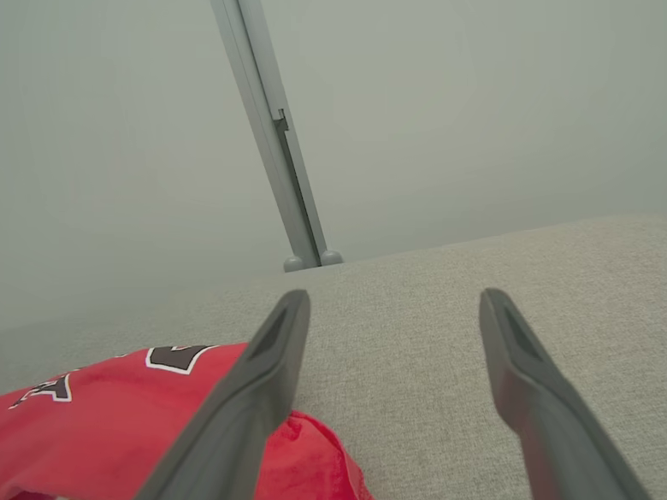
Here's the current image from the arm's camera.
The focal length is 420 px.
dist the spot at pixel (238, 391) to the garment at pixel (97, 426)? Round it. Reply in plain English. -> Straight-line distance, the spot at pixel (238, 391) to the garment at pixel (97, 426): 18 centimetres.
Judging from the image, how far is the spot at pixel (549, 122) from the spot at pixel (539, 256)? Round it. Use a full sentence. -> The vector from the spot at pixel (549, 122) to the spot at pixel (539, 256) has a length of 39 centimetres.
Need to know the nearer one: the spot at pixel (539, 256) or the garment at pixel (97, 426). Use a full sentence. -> Checking the spot at pixel (539, 256) against the garment at pixel (97, 426), the one with less depth is the garment at pixel (97, 426).
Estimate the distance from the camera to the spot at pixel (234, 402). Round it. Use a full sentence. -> The spot at pixel (234, 402) is at a depth of 8 centimetres.
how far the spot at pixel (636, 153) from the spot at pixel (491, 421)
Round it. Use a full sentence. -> The distance from the spot at pixel (636, 153) to the spot at pixel (491, 421) is 67 centimetres.
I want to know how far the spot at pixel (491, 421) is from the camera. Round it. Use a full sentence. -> The spot at pixel (491, 421) is at a depth of 23 centimetres.
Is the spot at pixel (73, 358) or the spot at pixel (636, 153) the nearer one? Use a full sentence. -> Weighing the spot at pixel (73, 358) against the spot at pixel (636, 153) for camera distance, the nearer is the spot at pixel (73, 358).
